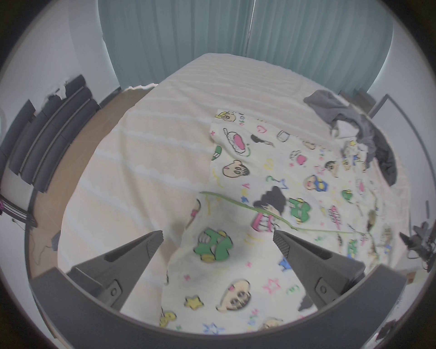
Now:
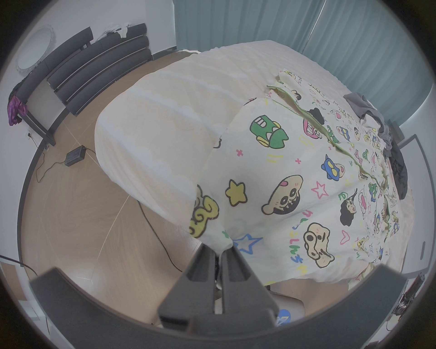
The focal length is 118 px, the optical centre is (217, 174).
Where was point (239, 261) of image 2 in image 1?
on the gripper
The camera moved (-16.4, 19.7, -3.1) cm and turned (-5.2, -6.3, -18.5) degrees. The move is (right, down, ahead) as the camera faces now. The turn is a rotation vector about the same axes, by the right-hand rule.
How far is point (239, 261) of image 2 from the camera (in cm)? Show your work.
Same point in image 1: it moves with the camera, so can't triangulate
Depth ≈ 6.0 cm
